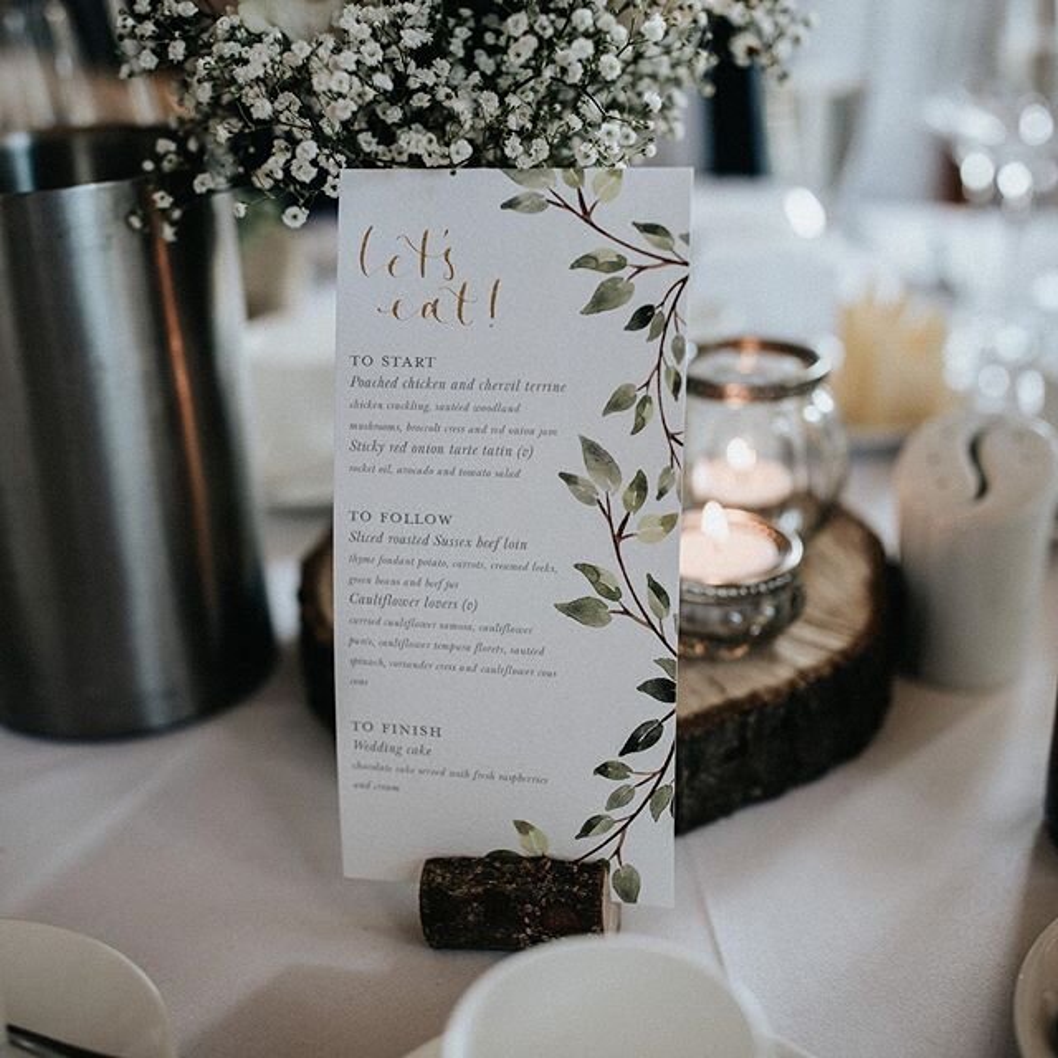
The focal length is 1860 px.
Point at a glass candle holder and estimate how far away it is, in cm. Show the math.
Position in the image: (764, 432)
Edges: (729, 339), (804, 534)
Apparent size = √((804 − 729)² + (534 − 339)²) = 209 px
True size ≈ 8.3 cm
Depth = focal length × true size ÷ apparent size = 1860 × 8.3 ÷ 209 = 73.9 cm
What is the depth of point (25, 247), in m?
0.603
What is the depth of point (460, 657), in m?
0.568
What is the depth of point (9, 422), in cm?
62.6
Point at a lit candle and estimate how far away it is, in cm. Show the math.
Position in the image: (743, 478)
Edges: (691, 471), (792, 483)
Apparent size = √((792 − 691)² + (483 − 471)²) = 102 px
True size ≈ 4.0 cm
Depth = focal length × true size ÷ apparent size = 1860 × 4.0 ÷ 102 = 72.9 cm
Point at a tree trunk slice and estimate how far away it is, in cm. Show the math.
Position in the image: (746, 695)
Edges: (305, 675), (890, 680)
Apparent size = √((890 − 305)² + (680 − 675)²) = 585 px
True size ≈ 20.1 cm
Depth = focal length × true size ÷ apparent size = 1860 × 20.1 ÷ 585 = 63.9 cm
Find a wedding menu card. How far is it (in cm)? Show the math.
Position in the image: (508, 516)
Edges: (508, 848), (513, 174)
Apparent size = √((513 − 508)² + (848 − 174)²) = 674 px
True size ≈ 20.3 cm
Depth = focal length × true size ÷ apparent size = 1860 × 20.3 ÷ 674 = 56.0 cm
